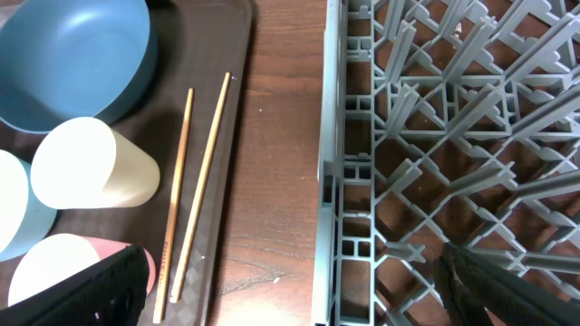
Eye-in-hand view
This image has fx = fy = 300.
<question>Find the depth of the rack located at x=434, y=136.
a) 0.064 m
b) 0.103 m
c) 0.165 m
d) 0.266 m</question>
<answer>d</answer>
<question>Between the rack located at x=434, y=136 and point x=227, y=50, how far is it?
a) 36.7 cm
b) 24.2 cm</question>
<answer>b</answer>
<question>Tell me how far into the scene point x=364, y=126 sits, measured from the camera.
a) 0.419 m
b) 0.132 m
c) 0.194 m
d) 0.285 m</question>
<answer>d</answer>
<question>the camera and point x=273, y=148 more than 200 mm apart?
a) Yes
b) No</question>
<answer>a</answer>
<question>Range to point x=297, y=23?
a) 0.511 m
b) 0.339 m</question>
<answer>b</answer>
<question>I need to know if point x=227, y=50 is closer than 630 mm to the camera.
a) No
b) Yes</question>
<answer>b</answer>
